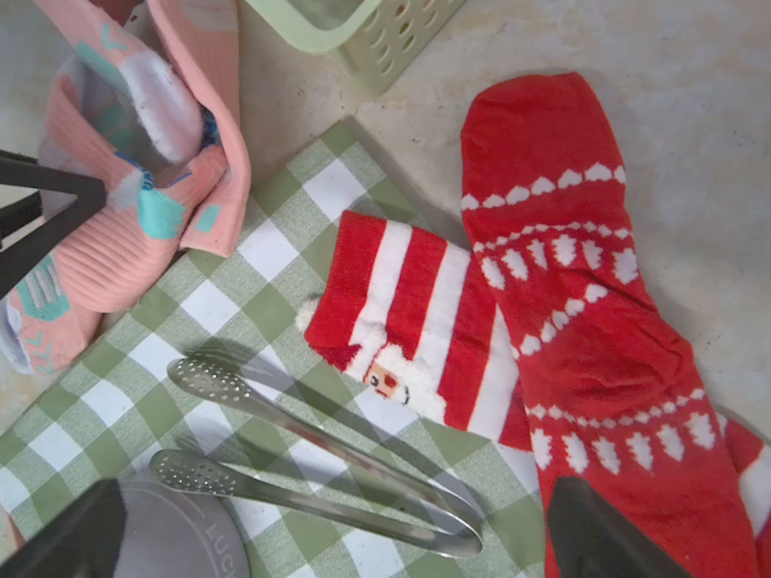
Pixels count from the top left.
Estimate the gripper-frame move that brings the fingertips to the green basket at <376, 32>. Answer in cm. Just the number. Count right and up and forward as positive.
[1.3, 7.9, 12.9]

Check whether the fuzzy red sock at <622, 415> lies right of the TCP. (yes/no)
yes

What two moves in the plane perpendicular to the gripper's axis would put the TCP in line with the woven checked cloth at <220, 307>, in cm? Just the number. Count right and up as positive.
[-6.9, -5.4]

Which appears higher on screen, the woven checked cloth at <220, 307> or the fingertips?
the woven checked cloth at <220, 307>

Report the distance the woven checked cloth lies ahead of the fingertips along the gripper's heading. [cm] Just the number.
14.1

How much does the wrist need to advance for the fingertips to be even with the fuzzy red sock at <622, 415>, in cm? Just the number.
7.3

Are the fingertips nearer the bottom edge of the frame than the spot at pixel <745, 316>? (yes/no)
yes

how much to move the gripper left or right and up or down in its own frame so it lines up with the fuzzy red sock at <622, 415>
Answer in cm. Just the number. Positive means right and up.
[11.9, -5.7]

